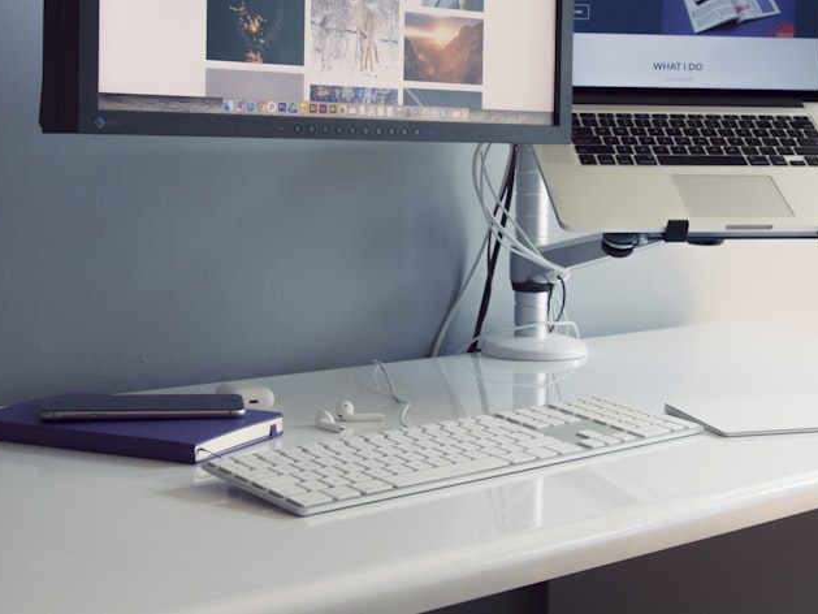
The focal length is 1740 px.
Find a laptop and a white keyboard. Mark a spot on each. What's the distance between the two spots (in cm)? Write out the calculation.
Laptop: at (710, 68), depth ≈ 167.7 cm
White keyboard: at (441, 453), depth ≈ 120.7 cm
Gap in the image plane ≈ 39.2 cm
Depth gap = 167.7 - 120.7 = 47.0 cm
Straight-line distance = sqrt(gap in the image plane^2 + depth gap^2) = sqrt(39.2^2 + 47.0^2) = 61.2 cm
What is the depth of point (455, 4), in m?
1.451
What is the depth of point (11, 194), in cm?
142.4
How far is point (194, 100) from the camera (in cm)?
132.7
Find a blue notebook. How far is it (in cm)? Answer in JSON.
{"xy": [129, 432], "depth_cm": 125.4}
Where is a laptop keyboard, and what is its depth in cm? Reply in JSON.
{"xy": [699, 138], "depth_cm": 163.9}
